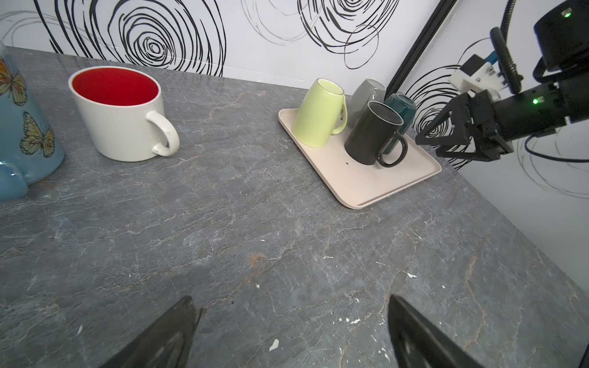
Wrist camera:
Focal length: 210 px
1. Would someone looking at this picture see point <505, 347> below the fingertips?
Yes.
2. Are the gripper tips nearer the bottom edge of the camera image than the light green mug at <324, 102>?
Yes.
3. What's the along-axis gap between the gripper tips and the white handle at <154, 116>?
Close to 19.1 cm.
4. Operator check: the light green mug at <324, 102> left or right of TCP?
Right!
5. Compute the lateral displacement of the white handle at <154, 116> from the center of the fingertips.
Looks like 16.4 cm left.
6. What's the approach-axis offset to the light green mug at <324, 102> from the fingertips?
Something like 33.4 cm.
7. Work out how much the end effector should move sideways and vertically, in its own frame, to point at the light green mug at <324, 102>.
Move the gripper 5.7 cm right and 4.5 cm up.
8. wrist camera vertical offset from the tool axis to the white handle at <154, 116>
4.6 cm up relative to the gripper axis.
